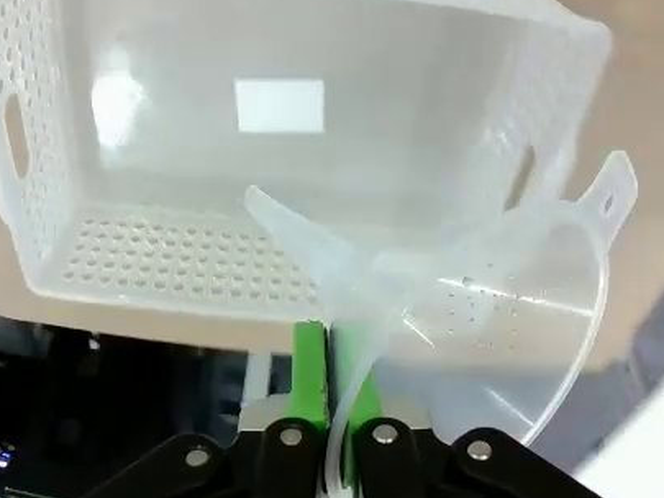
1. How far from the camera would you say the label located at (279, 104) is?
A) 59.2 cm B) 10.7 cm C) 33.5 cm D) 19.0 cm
C) 33.5 cm
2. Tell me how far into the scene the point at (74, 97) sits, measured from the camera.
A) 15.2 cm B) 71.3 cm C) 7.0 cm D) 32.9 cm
D) 32.9 cm
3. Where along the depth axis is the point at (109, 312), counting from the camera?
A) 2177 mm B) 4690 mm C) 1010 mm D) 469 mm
D) 469 mm
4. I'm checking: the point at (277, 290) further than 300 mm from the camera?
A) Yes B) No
A) Yes
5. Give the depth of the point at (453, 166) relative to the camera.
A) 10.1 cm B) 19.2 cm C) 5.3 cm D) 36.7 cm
D) 36.7 cm
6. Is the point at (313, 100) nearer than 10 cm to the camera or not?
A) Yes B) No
B) No
